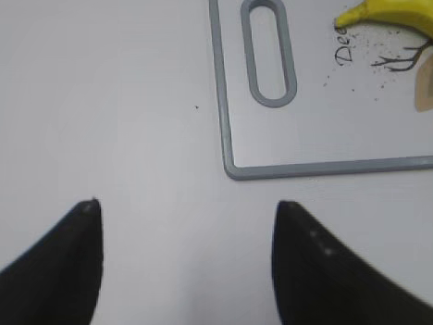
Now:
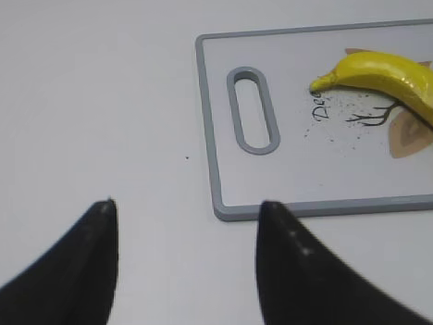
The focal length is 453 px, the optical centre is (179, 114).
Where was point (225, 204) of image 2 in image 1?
[236, 165]
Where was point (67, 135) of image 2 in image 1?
[66, 79]
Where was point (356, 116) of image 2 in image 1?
[383, 58]
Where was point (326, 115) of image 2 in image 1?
[349, 57]
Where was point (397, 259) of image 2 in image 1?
[406, 223]
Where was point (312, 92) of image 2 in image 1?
[337, 27]
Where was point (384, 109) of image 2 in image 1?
[414, 50]
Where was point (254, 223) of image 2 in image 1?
[266, 183]
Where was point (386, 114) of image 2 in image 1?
[416, 56]
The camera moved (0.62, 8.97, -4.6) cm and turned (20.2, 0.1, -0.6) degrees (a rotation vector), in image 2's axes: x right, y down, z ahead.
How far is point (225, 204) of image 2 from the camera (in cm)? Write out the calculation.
In image 1: (236, 165)
Lens distortion: small
With the camera's turn undone = (236, 165) rotated by (-20.2, -0.1, 0.6) degrees = (240, 342)
Disparity in y = 342 − 204 = 138 px
Pixels from centre = 342 − 114 = 228 px
Depth = (focal length × move down − pixels from centre × move ahead) / disparity = (453 × 8.97 − 228 × (-4.6)) / 138 = (4063.41 − (-1048.8)) / 138 = 5112.21 / 138 = 37.0 cm
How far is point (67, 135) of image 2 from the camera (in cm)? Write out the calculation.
In image 1: (66, 79)
Lens distortion: small
With the camera's turn undone = (66, 79) rotated by (-20.2, -0.1, 0.6) degrees = (61, 241)
Disparity in y = 241 − 135 = 106 px
Pixels from centre = 241 − 114 = 127 px
Depth = (focal length × move down − pixels from centre × move ahead) / disparity = (453 × 8.97 − 127 × (-4.6)) / 106 = (4063.41 − (-584.2)) / 106 = 4647.61 / 106 = 43.8 cm
